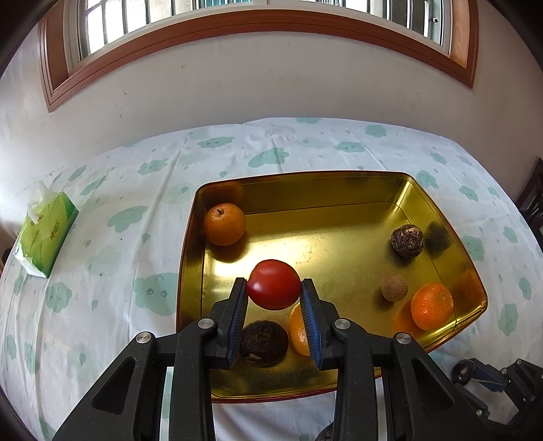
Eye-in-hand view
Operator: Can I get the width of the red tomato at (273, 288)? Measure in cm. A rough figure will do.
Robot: 3
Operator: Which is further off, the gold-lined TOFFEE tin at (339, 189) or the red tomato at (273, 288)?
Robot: gold-lined TOFFEE tin
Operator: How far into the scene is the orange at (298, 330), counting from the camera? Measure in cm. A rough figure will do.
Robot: 12
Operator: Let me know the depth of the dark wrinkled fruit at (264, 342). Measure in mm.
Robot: 122
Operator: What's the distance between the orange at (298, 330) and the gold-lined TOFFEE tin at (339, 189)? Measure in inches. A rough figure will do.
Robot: 6
